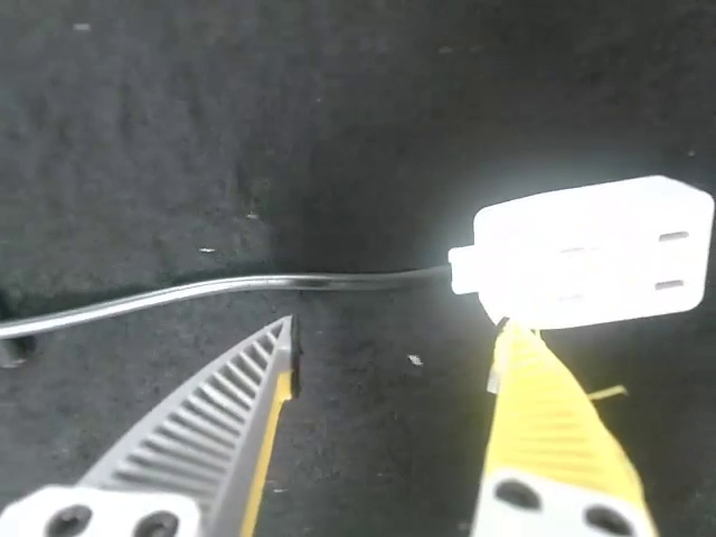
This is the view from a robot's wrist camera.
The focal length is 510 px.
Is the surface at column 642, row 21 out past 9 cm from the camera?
Yes

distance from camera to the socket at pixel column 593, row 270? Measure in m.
Approximately 0.117 m

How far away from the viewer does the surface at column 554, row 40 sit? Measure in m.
Approximately 0.124 m

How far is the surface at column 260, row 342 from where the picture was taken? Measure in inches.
Approximately 4.6 in

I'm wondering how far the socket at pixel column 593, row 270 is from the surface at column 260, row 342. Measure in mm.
Approximately 78 mm

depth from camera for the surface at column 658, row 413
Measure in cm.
Approximately 14.9 cm

